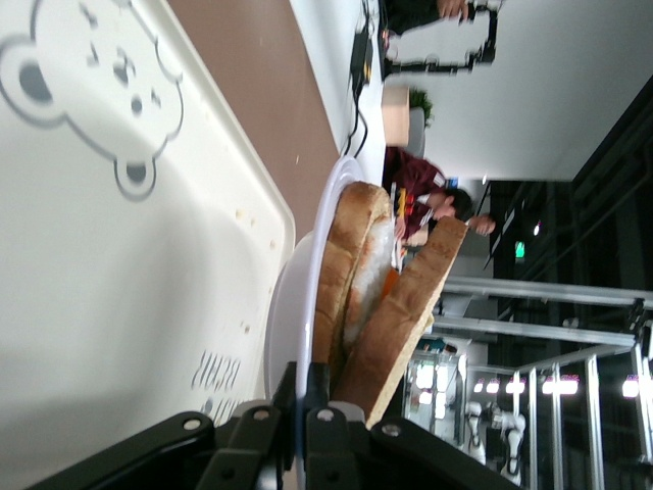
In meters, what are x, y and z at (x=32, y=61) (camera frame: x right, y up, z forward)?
(-0.130, 0.082, 0.171)

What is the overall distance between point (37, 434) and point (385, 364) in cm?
16.6

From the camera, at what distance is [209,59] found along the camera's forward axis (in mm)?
307

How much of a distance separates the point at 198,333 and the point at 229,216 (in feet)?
0.341

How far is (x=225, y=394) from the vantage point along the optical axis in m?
0.369

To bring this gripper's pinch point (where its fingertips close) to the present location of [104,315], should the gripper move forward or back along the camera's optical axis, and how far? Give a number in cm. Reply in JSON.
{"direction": "forward", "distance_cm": 5.5}

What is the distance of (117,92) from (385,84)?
1.385 m

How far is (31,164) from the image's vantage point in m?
0.173

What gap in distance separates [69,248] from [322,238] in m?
0.129

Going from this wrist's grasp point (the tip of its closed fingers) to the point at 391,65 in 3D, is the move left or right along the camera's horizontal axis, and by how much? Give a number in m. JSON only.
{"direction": "right", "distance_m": 0.227}

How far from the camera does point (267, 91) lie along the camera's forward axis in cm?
41.8

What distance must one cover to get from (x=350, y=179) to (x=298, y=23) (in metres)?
0.383

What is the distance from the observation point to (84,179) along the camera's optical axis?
0.201 meters

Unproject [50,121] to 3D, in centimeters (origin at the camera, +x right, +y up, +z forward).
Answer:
(-12.9, 5.9, 18.1)

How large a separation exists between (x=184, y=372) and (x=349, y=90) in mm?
709

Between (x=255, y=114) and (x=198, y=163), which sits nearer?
(x=198, y=163)

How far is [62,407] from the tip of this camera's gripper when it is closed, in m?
0.129

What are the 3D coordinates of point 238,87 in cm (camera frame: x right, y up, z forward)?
(-8.2, 14.6, 35.5)

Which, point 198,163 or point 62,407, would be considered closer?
point 62,407

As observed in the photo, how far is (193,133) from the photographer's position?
290mm

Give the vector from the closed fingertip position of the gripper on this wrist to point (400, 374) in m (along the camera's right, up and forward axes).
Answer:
(0.048, -0.003, 0.043)

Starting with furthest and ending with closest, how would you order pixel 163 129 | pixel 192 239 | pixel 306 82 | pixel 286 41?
pixel 306 82 > pixel 286 41 > pixel 192 239 > pixel 163 129

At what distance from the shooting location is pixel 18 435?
6.94 inches

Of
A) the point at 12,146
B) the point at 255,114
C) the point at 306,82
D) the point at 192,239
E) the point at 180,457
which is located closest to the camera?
the point at 180,457

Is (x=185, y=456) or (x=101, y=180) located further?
(x=101, y=180)

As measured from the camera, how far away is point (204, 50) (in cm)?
29.8

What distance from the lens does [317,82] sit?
1.989ft
